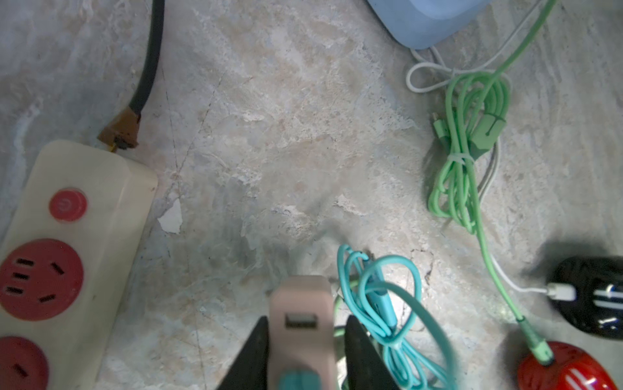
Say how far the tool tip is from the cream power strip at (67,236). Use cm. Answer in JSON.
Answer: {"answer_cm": 12.8}
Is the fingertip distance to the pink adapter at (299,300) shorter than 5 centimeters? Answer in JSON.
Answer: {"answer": true}
